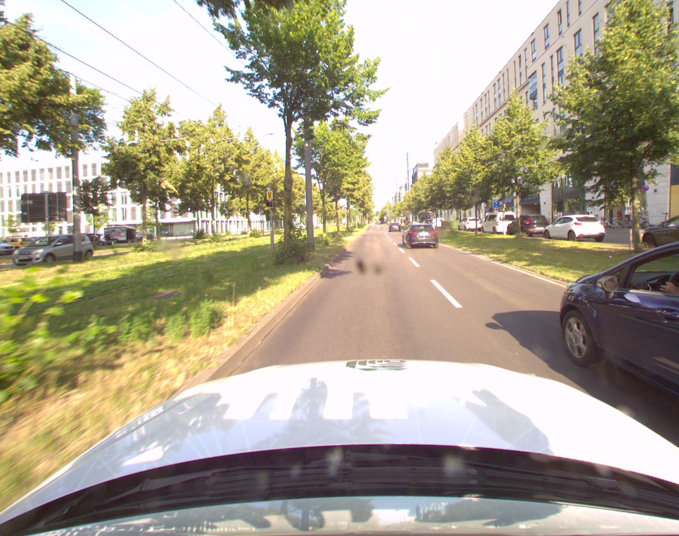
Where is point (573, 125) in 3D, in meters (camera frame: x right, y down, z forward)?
(8.31, -4.98, 11.92)

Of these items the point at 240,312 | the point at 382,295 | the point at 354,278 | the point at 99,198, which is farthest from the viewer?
the point at 99,198

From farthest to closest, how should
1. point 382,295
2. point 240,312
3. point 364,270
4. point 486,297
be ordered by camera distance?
point 364,270 → point 382,295 → point 486,297 → point 240,312

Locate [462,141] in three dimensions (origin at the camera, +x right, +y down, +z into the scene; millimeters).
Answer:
(10698, -10806, 30194)

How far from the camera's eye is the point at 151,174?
74.5 ft

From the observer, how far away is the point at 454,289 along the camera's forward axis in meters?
8.33

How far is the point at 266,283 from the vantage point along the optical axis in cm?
894

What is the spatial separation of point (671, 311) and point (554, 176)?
19913mm

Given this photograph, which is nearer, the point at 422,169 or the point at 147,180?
the point at 147,180

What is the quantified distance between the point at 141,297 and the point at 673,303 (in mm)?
9094

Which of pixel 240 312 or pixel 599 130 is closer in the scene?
pixel 240 312

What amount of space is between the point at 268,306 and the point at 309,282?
9.33 ft

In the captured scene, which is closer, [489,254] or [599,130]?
[599,130]

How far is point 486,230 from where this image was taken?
33722mm

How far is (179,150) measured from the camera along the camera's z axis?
22701 mm

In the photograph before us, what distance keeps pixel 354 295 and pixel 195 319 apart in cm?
385

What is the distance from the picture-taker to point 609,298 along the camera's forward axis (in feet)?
10.6

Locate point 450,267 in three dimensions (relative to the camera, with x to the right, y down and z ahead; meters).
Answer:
(3.73, -0.03, 12.21)

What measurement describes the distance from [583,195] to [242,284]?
527 inches

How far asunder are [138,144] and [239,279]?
17.4 m

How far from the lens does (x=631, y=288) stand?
3227 mm

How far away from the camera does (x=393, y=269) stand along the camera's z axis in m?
12.3

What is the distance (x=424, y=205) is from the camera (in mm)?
52353
